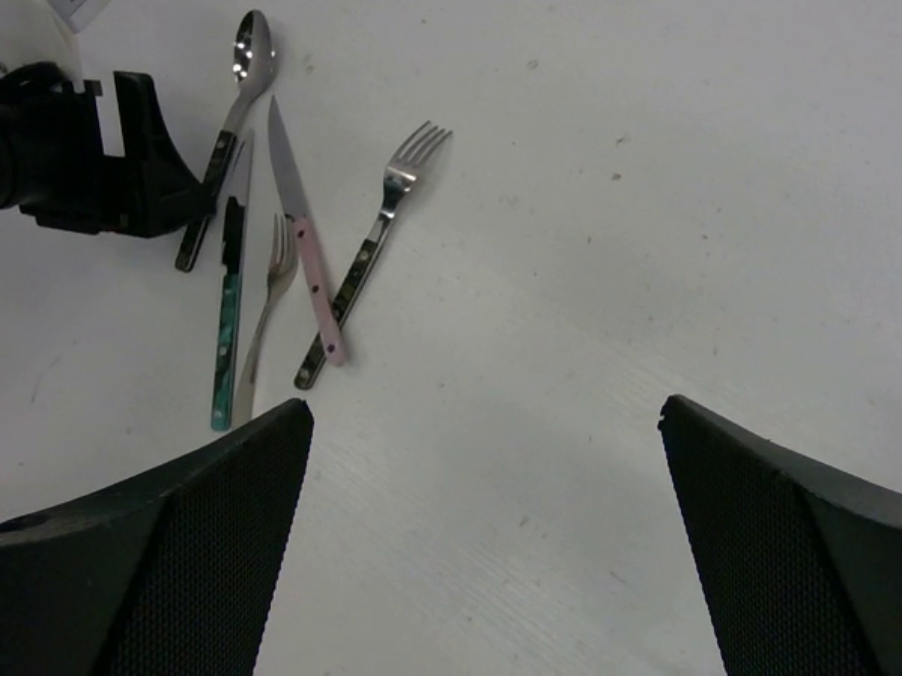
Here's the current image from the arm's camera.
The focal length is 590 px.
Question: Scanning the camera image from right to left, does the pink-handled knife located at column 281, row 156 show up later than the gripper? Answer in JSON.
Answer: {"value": "yes"}

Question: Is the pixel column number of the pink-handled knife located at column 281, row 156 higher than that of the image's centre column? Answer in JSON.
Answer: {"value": "no"}

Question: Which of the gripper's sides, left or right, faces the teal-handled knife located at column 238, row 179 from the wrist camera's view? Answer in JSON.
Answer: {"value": "left"}

